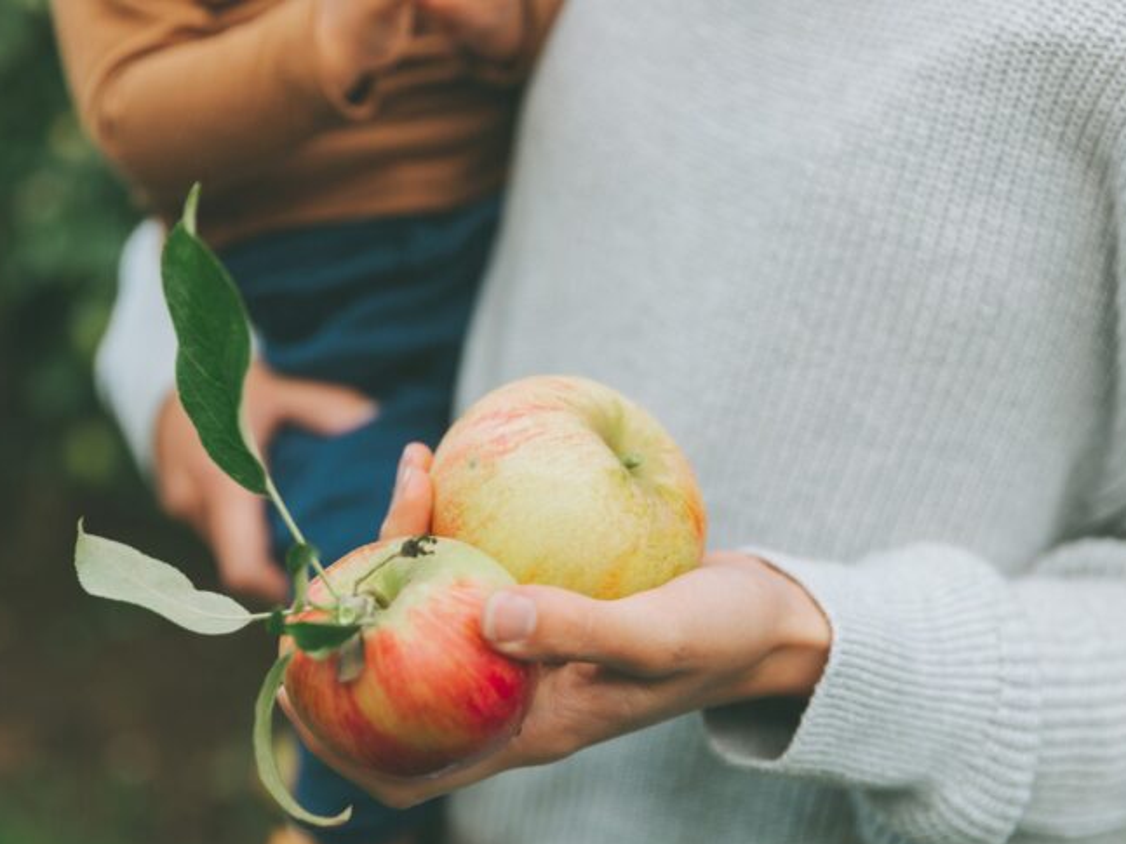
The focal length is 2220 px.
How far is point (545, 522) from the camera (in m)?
0.65
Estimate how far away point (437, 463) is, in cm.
67.8
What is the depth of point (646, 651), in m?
0.63
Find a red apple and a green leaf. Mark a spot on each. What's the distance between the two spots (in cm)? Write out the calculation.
Red apple: pixel (568, 488), depth ~ 65.4 cm
Green leaf: pixel (211, 348), depth ~ 58.5 cm
Offset in the image plane ~ 10.1 cm
Depth offset = 65.4 - 58.5 = 6.9 cm
Total distance = sqrt(offset in the image plane**2 + depth offset**2) = sqrt(10.1**2 + 6.9**2) = 12.2 cm
